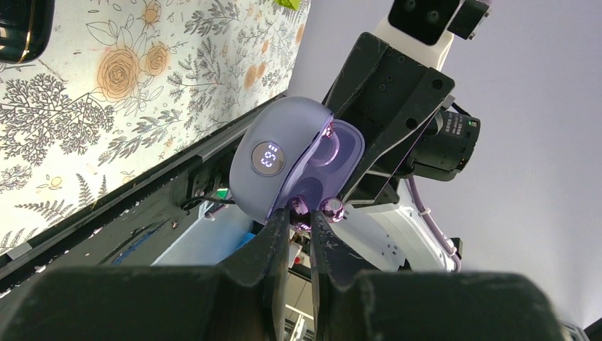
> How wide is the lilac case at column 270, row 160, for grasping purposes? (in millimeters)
Roughly 57 millimeters
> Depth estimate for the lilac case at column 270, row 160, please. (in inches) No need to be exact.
Roughly 5 inches
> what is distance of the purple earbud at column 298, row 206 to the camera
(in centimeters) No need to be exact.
Roughly 15 centimeters
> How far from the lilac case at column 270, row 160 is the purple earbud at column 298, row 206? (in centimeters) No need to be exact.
Roughly 3 centimeters
